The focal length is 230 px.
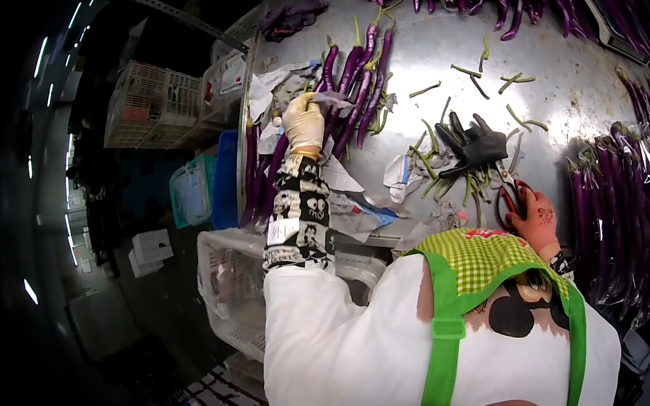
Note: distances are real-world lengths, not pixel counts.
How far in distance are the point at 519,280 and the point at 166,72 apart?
175.9cm

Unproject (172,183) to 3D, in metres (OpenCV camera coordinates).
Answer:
(-1.251, -0.163, 1.608)

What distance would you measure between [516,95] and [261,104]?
65.6cm

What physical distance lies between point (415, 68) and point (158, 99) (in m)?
1.39

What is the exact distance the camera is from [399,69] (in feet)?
1.53

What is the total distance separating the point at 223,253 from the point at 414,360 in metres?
0.75

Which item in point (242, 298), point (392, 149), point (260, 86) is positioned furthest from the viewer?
point (242, 298)

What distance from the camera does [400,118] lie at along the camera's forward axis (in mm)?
485

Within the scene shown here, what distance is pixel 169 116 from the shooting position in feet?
3.75

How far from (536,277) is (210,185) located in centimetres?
153.4

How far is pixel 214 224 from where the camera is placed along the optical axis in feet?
4.49

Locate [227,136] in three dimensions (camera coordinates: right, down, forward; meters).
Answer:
(-0.638, -0.425, 1.372)

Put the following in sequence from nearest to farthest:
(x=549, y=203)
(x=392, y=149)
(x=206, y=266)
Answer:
(x=549, y=203)
(x=392, y=149)
(x=206, y=266)

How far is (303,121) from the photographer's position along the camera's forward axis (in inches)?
15.02

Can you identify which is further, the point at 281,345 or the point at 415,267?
the point at 415,267

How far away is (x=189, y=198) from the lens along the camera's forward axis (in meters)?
1.49

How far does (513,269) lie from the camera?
159mm

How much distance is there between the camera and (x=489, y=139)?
36.1cm

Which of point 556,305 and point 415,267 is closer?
point 556,305

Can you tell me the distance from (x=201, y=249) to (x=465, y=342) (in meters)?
0.76

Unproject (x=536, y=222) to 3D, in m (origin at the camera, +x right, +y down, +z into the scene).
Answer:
(0.379, 0.033, 0.290)

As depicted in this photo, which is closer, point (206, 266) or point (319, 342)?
point (319, 342)

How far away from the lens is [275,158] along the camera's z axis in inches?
22.74
